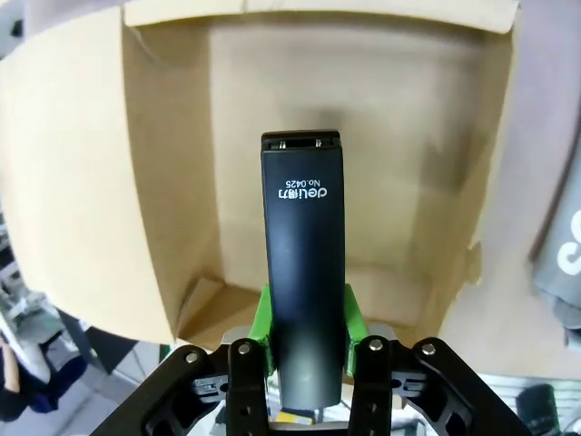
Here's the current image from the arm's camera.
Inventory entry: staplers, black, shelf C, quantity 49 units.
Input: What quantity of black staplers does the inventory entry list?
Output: The entry lists 49 units.
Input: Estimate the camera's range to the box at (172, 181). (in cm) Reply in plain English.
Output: 21.1 cm.
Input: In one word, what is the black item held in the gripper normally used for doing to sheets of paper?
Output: Stapling
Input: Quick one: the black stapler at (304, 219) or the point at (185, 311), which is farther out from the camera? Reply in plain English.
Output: The point at (185, 311), it's more distant.
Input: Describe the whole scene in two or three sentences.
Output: A gripper with black arms and green fingertips holds a black deli stapler above an open, empty cardboard box. The box rests on a pale surface, with a grey item bearing white lettering at the right edge. A cluttered area of the room is visible at the lower left.
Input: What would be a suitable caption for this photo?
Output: A gripper holds a black stapler over an open cardboard box.
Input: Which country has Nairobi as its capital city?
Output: Nairobi is the capital of Kenya.
